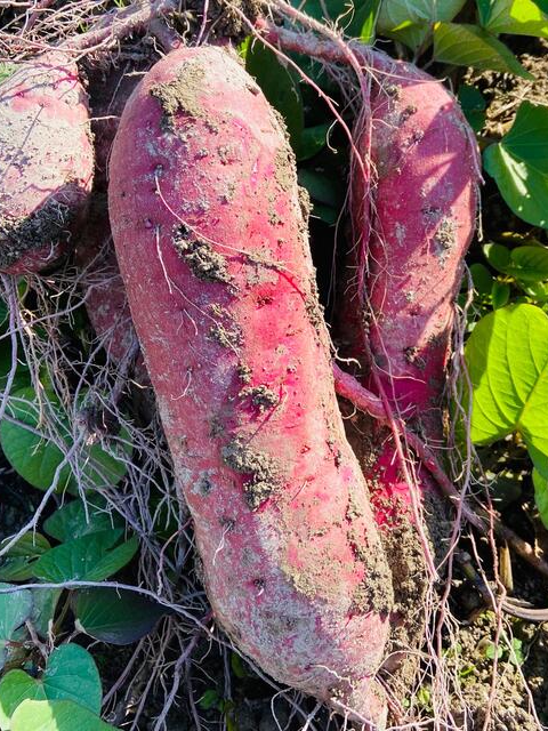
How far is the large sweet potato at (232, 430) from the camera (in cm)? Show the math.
Endpoints: (185, 46), (339, 712)
Actual size ≈ 22.2 cm
Apparent size = √((339 − 185)² + (712 − 46)²) = 684 px
Focal length ≈ 920 px
Distance = focal length × actual size / apparent size = 920 × 22.2 / 684 = 29.9 cm
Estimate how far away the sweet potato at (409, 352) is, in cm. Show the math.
Endpoints: (460, 109), (394, 638)
Actual size ≈ 19.8 cm
Apparent size = √((460 − 394)² + (638 − 109)²) = 533 px
Distance = focal length × actual size / apparent size = 920 × 19.8 / 533 = 34.2 cm
